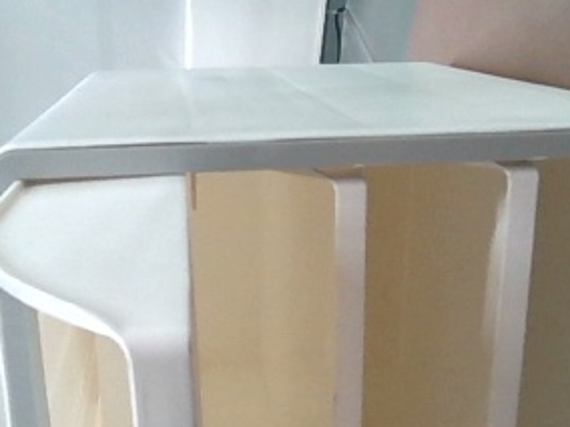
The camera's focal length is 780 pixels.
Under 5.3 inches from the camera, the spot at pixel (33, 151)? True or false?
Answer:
false
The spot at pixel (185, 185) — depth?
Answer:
~27.0 centimetres
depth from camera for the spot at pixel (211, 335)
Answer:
~37.0 centimetres
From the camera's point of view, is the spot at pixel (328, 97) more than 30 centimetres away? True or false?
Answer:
true
